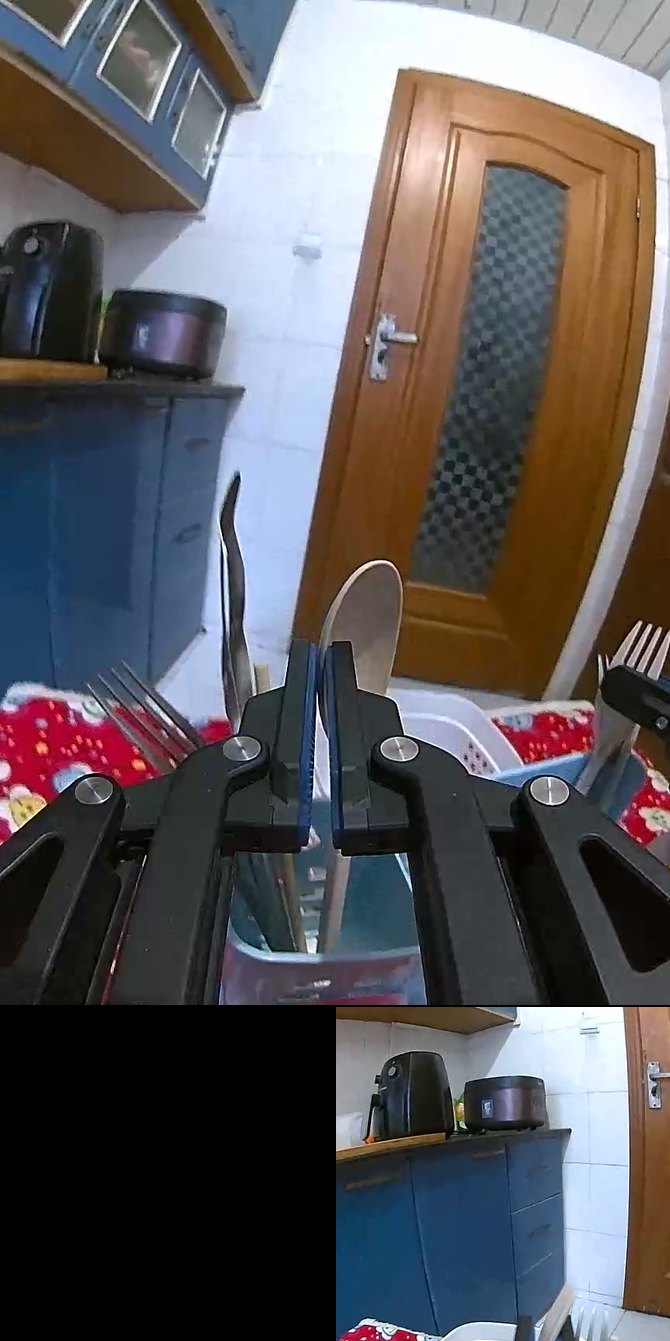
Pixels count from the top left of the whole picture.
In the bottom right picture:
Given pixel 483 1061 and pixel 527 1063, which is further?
pixel 483 1061

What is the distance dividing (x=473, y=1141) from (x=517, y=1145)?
0.230 metres

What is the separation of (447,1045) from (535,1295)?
120.4cm

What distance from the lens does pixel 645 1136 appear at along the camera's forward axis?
1.117 metres

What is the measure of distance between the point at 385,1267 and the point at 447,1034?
3.877 feet

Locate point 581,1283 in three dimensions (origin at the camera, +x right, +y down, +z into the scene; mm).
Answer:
(365, 503, 1402)

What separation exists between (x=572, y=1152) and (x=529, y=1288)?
0.589 metres

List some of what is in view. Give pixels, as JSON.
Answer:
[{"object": "slim white utensil", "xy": [556, 1317]}]

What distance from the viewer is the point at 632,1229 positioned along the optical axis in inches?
46.86

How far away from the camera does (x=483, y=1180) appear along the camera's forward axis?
3.092 ft

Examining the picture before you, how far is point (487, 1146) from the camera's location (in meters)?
0.952

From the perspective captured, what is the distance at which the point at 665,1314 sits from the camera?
1138 mm

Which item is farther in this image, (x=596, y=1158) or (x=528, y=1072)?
(x=528, y=1072)

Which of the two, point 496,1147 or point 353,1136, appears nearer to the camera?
point 496,1147

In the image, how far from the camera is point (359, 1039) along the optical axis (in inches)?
42.86

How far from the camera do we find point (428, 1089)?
968 millimetres

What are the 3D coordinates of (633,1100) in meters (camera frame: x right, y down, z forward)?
(0.475, -0.296, 1.125)

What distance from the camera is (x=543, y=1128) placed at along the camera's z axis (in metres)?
1.294
